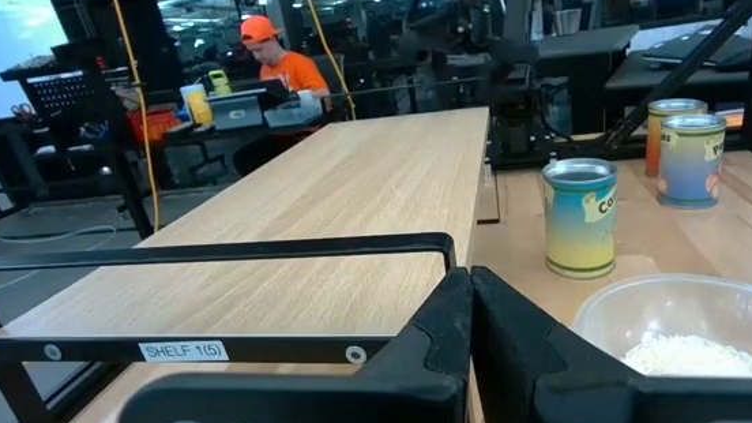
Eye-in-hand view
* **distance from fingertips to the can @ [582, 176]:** 32.6 cm
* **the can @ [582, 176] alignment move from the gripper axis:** 13.3 cm to the right, then 5.7 cm down
